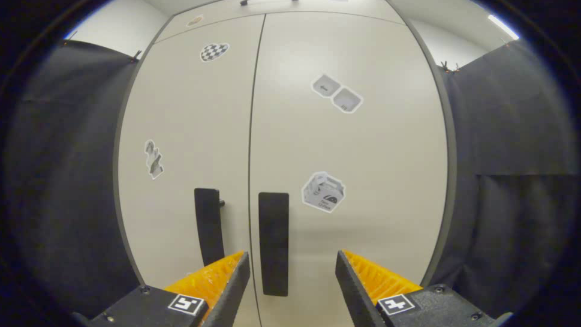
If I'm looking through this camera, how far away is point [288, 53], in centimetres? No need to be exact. 23 centimetres
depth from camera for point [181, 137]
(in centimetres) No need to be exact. 23 centimetres
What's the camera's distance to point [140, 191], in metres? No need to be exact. 0.23 metres
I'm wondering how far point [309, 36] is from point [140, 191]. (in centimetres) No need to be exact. 37 centimetres
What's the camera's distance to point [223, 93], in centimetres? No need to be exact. 23 centimetres
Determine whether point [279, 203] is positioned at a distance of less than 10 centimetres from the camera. No
